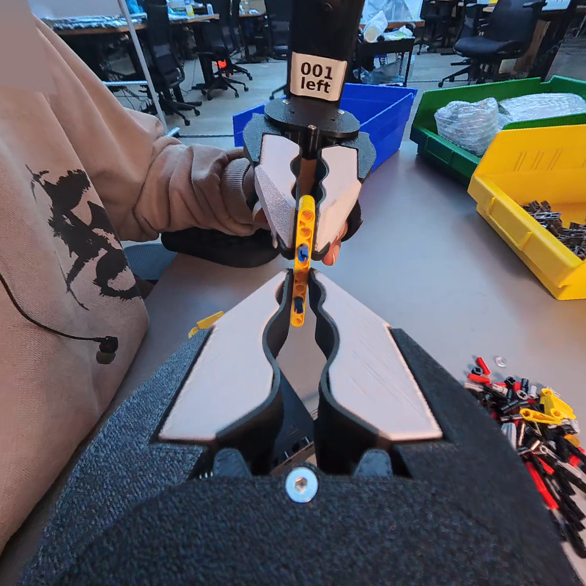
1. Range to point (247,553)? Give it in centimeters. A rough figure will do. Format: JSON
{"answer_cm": 4}
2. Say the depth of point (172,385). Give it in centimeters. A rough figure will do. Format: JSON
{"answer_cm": 8}
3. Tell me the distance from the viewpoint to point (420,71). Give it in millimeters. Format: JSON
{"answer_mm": 4468}
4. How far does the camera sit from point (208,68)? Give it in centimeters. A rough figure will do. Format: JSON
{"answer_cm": 399}
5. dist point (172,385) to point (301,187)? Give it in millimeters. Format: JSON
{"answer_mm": 193}
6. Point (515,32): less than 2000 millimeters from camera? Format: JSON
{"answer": false}
